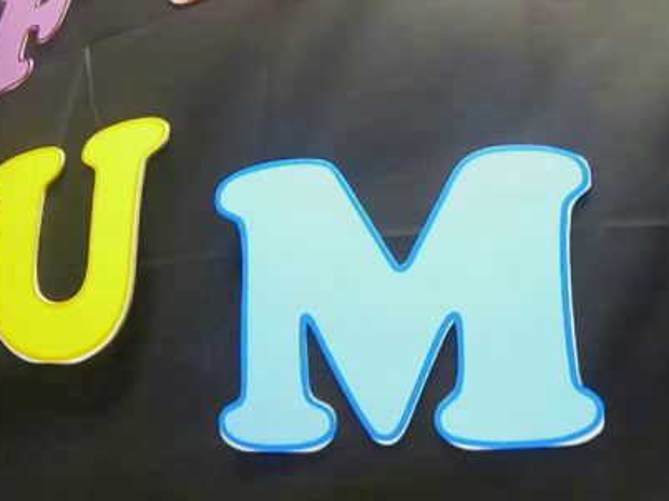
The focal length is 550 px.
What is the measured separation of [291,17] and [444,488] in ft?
1.895

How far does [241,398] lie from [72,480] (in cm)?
29.0

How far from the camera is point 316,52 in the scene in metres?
0.530

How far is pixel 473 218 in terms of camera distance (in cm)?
43.6

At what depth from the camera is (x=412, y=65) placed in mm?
494

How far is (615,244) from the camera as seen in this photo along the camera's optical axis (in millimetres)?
405

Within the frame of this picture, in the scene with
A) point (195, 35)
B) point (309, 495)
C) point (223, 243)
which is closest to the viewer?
point (309, 495)

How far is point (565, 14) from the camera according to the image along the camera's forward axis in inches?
18.35

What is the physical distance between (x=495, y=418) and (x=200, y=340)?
0.289 meters

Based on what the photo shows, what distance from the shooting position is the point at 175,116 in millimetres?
562

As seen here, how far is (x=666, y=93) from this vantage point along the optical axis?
0.418m

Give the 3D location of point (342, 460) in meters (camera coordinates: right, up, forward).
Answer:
(0.001, -0.210, 0.439)

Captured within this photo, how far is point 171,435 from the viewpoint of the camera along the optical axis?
1.629 feet

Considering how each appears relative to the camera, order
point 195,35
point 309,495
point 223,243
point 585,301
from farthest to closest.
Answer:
point 195,35 → point 223,243 → point 309,495 → point 585,301

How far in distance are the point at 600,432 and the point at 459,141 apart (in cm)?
32.1

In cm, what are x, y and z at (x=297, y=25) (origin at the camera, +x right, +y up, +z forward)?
(-5.7, 28.6, 54.7)

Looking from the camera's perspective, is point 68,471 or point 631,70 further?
point 68,471

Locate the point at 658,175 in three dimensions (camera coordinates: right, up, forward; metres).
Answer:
(0.279, 0.089, 0.406)

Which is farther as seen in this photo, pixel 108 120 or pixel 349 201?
pixel 108 120

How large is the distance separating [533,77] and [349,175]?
20.3 centimetres

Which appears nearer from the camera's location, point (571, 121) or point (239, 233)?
point (571, 121)

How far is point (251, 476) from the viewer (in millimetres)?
465

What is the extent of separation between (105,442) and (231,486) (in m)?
0.168
